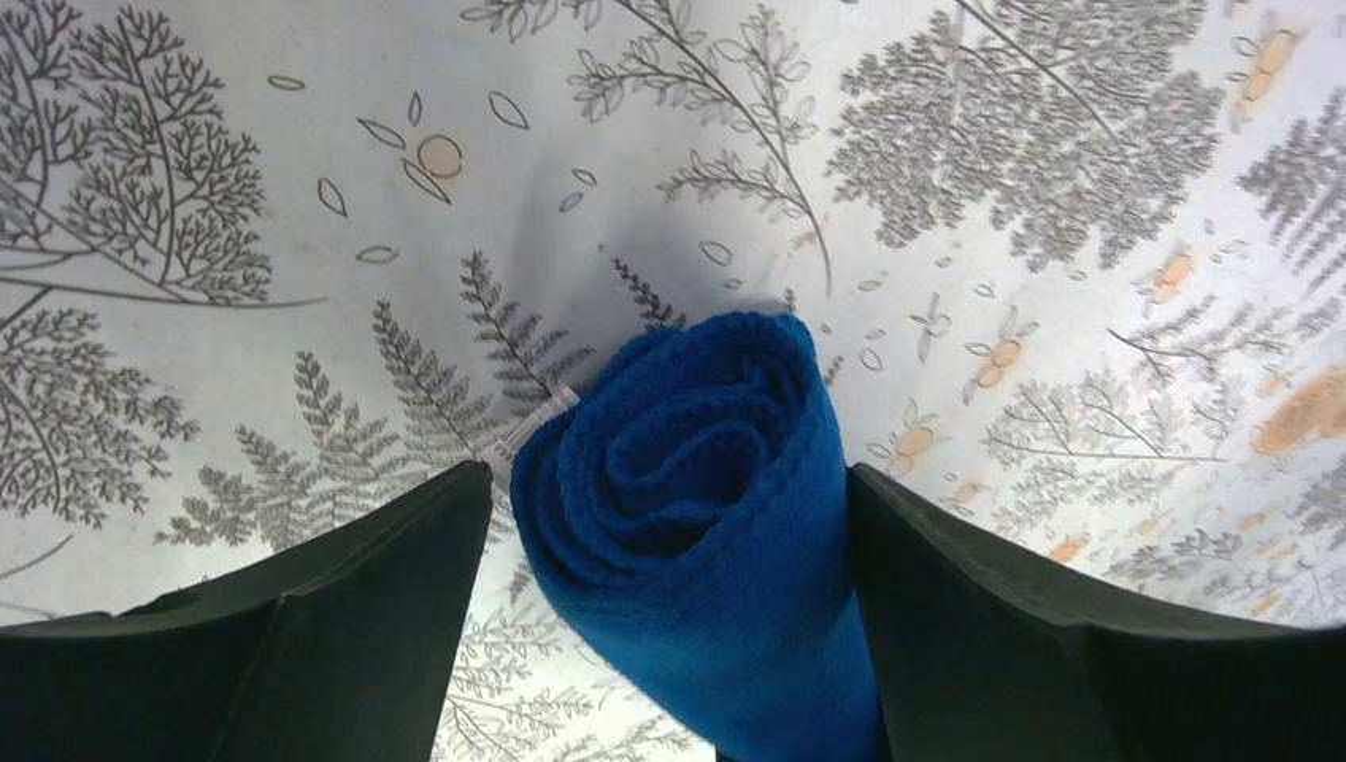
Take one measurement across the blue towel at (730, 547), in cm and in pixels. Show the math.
Physical span ≈ 6.6 cm
Edge pixels: (535, 575), (847, 531)
Span in the image = √((847 − 535)² + (575 − 531)²) = 315 px
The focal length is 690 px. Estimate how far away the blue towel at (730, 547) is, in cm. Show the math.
Distance = focal length × physical span / span in the image = 690 × 6.6 / 315 = 14.5 cm
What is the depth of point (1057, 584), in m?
0.081
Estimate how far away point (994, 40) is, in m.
0.141
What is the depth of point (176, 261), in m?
0.112
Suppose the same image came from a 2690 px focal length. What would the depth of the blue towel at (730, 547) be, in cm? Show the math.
Distance = focal length × physical span / span in the image = 2690 × 6.6 / 315 = 56.4 cm
